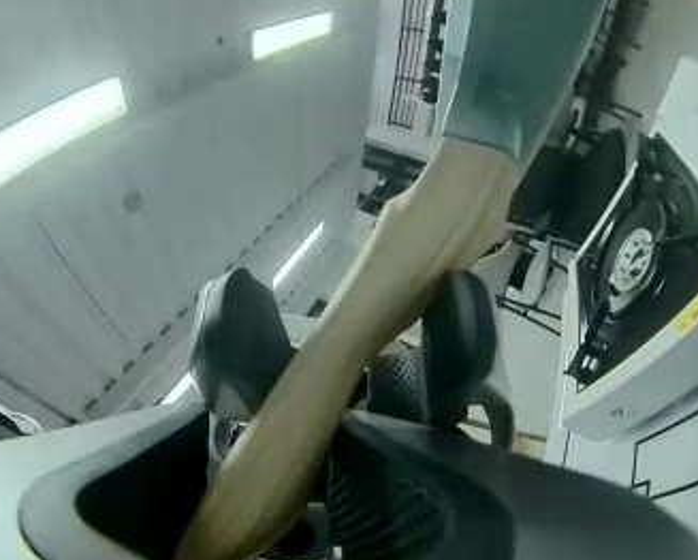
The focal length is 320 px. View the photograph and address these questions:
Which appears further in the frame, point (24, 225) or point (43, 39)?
point (24, 225)

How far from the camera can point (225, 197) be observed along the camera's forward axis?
2.732 m

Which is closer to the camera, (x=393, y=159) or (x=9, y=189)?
(x=9, y=189)

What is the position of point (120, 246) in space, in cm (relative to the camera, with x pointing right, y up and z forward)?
(-157.4, 21.8, 186.7)

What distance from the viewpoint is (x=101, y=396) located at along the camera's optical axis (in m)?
2.193

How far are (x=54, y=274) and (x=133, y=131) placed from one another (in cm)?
102.4

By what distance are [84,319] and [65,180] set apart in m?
1.031

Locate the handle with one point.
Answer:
(391, 310)

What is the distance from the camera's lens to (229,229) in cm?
301.3

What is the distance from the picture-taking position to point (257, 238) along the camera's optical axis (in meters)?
3.567

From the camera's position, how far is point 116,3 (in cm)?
109.1

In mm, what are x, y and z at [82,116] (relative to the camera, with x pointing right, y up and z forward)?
(-1124, 713, 982)

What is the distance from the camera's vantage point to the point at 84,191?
144.3 cm

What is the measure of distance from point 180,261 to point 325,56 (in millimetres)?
2789

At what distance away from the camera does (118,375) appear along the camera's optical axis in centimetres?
231.7

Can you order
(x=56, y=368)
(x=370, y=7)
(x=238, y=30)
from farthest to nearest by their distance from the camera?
(x=370, y=7) → (x=238, y=30) → (x=56, y=368)

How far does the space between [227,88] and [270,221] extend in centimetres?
188.0

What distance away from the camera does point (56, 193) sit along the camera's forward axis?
4.189 ft
